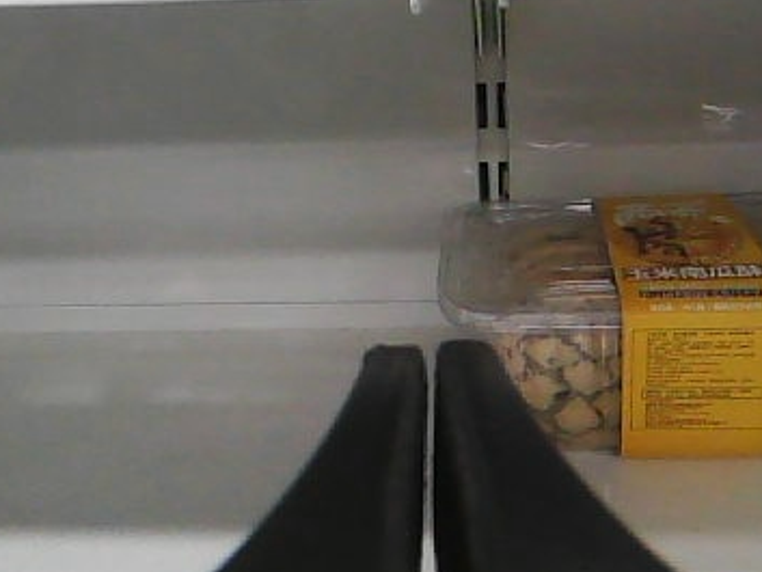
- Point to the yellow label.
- (683, 322)
